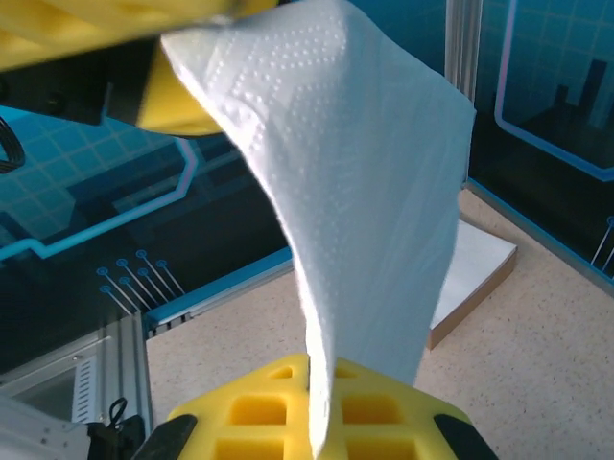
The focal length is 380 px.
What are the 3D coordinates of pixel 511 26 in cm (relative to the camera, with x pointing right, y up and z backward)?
(30.9, 31.6, -56.5)

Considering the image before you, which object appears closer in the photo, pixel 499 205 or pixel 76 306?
pixel 76 306

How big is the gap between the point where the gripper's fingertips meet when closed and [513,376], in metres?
0.525

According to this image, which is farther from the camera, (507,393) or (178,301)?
(178,301)

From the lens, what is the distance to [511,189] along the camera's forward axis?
71.4 cm

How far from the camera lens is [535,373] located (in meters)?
0.505

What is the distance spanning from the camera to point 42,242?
1.926 feet

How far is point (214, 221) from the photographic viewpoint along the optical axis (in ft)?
2.263

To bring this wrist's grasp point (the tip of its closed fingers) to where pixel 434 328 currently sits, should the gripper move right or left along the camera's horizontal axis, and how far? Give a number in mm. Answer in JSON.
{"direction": "right", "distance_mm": 174}

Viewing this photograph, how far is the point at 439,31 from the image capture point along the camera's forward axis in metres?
0.632

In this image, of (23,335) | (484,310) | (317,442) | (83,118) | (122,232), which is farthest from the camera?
(23,335)

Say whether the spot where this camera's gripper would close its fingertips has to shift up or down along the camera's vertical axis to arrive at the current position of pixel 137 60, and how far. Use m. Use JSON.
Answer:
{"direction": "up", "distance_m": 0.087}

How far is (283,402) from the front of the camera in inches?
2.74

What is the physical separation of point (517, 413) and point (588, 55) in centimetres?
47.0

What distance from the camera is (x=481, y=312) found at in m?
0.583

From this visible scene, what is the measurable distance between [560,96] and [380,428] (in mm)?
639

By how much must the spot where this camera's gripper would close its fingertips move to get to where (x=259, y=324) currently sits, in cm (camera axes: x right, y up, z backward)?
(-8.7, -12.5, -56.8)

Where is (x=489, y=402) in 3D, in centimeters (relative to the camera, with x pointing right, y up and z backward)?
(24.0, -22.3, -49.3)

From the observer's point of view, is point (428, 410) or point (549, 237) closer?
point (428, 410)

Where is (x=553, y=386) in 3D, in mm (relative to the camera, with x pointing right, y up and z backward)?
(321, -201, -488)

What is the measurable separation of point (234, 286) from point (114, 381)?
26.4 cm

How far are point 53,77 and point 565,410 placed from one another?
0.599 meters

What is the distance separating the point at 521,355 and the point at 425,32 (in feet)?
1.735

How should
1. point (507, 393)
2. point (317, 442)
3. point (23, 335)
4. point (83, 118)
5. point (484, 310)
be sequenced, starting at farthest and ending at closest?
point (23, 335) > point (484, 310) > point (507, 393) > point (83, 118) > point (317, 442)

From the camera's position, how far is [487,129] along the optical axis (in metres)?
0.708

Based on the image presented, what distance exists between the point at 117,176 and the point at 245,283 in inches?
12.08

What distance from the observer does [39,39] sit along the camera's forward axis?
6.0cm
